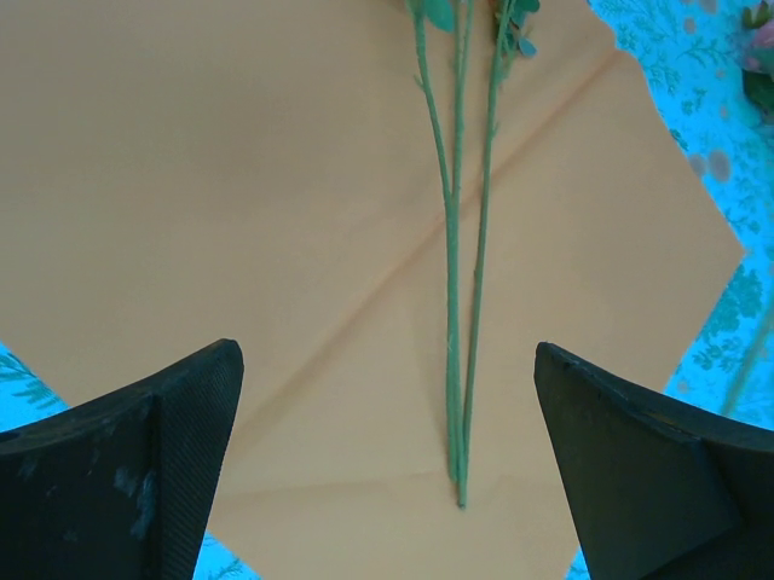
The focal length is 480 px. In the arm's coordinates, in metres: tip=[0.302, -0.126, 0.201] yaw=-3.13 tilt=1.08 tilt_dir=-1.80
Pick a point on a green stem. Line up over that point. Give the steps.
Green stem: at (496, 75)
Where the gripper would land: (275, 359)
Offset right in the image ≈ 0.176 m
Offset up in the image ≈ 0.244 m
Image right, in the arm's axes = (cos(yaw), sin(yaw)) = (cos(-3.13), sin(-3.13)) = (-1.000, -0.012)
Image up, in the arm's axes = (-sin(yaw), cos(yaw)) = (0.012, -1.000)
Move = offset right * image right + offset up * image up = 0.176 * (-1.000, -0.012) + 0.244 * (0.012, -1.000) = (-0.173, -0.246) m
New position = tip + move = (0.302, -0.126) + (-0.173, -0.246) = (0.129, -0.372) m
Length of the move = sqrt((-0.173)^2 + (-0.246)^2) = 0.301 m
Lined up before the move (within 0.02 m)? 0.301 >= 0.02, so no
